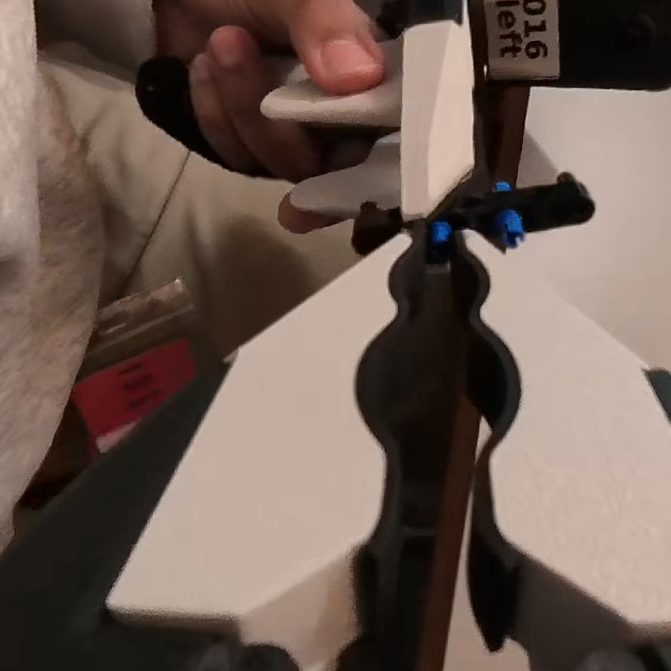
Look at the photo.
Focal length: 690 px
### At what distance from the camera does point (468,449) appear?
That's 24.5 centimetres.

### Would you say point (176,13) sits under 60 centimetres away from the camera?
Yes

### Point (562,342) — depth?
I'd estimate 9.5 centimetres.

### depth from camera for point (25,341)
Point (25,341) sits about 28.3 centimetres away.

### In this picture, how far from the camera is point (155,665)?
Looks like 6.5 centimetres.

